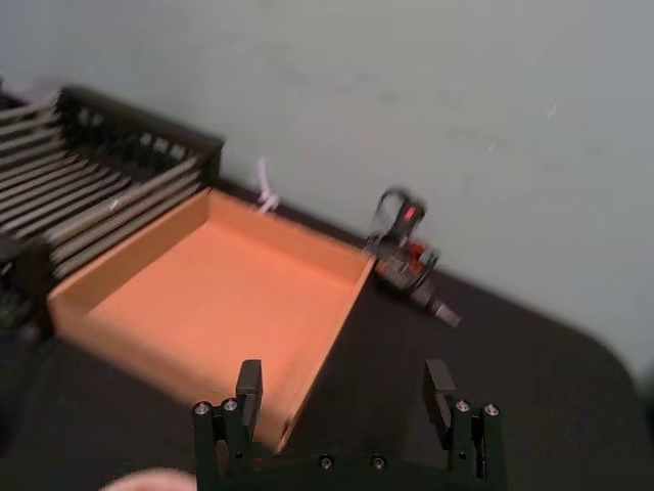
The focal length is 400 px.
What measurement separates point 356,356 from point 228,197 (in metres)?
0.273

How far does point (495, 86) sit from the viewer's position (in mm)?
376

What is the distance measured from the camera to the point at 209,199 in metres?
0.441

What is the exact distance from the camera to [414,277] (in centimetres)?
41.0

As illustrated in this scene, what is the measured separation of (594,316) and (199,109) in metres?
0.542

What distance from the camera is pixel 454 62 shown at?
0.380 metres

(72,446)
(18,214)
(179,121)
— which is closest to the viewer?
(72,446)

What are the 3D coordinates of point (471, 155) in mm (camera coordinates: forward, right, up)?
(415, 147, 99)

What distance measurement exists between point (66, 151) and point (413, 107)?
418 millimetres

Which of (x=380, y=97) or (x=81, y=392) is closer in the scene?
(x=81, y=392)

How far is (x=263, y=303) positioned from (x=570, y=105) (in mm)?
332

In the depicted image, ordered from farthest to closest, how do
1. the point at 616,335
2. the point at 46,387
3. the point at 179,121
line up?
1. the point at 179,121
2. the point at 616,335
3. the point at 46,387

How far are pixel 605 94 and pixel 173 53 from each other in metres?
0.479

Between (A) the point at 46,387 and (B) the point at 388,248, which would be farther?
(B) the point at 388,248

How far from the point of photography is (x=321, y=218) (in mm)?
521

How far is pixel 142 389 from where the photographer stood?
286 mm

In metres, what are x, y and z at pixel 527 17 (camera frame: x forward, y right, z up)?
(0.340, 0.169, 0.200)

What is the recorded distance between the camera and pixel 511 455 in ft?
1.005

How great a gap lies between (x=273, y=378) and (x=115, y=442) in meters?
0.112

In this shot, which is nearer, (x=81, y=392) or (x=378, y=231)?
(x=81, y=392)

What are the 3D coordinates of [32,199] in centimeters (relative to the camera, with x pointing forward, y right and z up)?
(41.4, -30.9, 5.4)

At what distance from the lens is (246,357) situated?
325 mm

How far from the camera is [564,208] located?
40.4 centimetres
